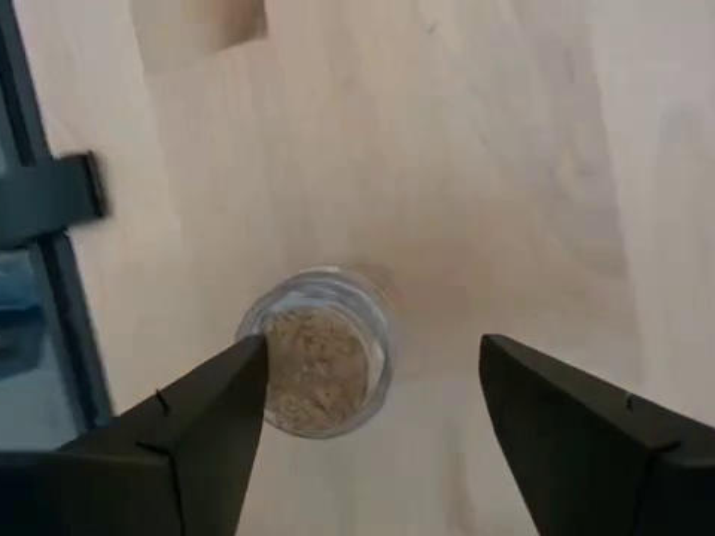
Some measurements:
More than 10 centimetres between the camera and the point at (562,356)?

yes

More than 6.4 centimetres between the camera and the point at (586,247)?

yes

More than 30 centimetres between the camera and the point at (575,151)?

no

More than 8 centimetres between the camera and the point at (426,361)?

yes

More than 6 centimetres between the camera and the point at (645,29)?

yes

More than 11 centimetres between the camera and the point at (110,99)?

yes

